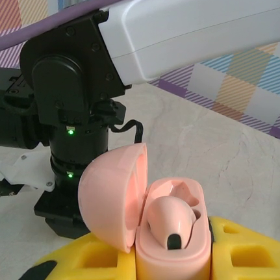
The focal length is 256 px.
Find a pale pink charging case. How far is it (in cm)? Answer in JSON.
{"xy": [171, 256], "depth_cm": 5.9}
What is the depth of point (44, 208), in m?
0.26
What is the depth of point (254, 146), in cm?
59.4
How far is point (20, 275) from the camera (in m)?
0.30
